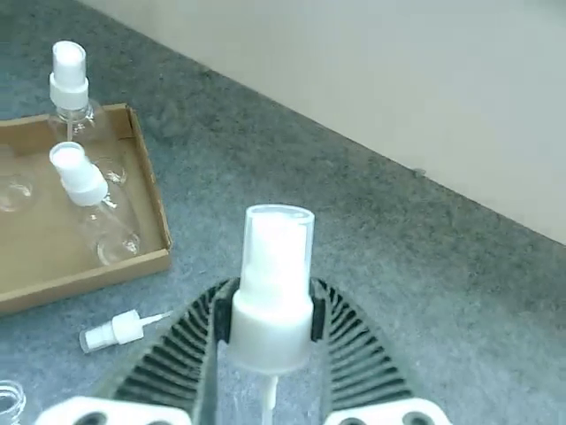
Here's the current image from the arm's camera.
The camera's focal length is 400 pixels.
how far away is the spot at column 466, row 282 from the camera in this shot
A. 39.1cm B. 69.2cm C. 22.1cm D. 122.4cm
A
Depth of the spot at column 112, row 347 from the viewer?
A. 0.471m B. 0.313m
B
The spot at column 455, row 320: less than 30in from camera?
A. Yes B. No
A
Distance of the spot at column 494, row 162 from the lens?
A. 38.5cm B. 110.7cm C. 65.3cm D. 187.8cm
A
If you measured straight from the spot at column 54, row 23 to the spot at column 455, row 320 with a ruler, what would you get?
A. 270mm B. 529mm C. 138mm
B
